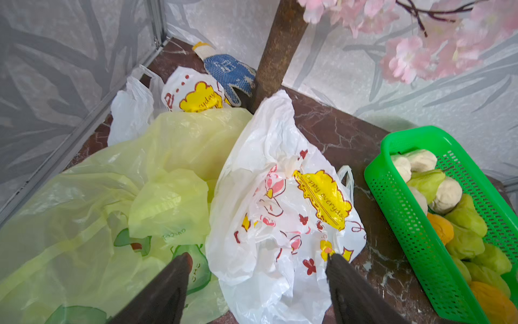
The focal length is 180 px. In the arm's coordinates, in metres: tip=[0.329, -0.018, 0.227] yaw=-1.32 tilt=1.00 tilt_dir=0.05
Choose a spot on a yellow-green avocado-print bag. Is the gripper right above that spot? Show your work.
Yellow-green avocado-print bag: at (167, 145)
Spot straight below the gripper: (226, 266)
Gap right in the picture ≈ -0.079 m
Gap up in the picture ≈ 0.113 m
Picture right, in the arm's axes = (cos(yaw), sin(yaw)) = (cos(-1.32), sin(-1.32)) = (0.248, -0.969)
Picture up, in the arm's axes = (-sin(yaw), cos(yaw)) = (0.969, 0.248)
Move = gap right · picture right + gap up · picture up = -0.079 · (0.248, -0.969) + 0.113 · (0.969, 0.248) = (0.090, 0.105) m
New position = tip + move = (0.329, -0.018) + (0.090, 0.105) = (0.419, 0.087) m
Length of the move = √(0.090² + 0.105²) = 0.138 m
Lined up (within 0.02 m)? 0.138 ≥ 0.02, so no
